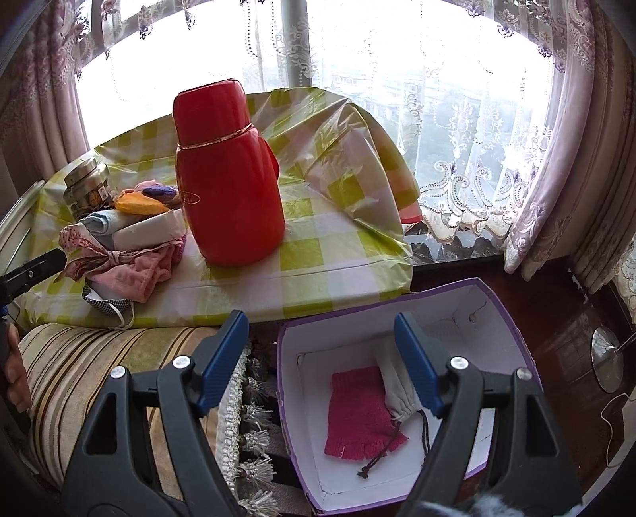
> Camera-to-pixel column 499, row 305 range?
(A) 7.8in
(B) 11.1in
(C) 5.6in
(B) 11.1in
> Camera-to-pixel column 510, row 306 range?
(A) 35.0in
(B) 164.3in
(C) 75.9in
(A) 35.0in
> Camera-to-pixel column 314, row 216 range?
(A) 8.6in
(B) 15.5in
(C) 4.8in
(B) 15.5in
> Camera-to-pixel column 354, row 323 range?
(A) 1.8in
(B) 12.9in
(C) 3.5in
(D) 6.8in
(B) 12.9in
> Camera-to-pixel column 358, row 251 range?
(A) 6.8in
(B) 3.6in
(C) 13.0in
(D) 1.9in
(C) 13.0in
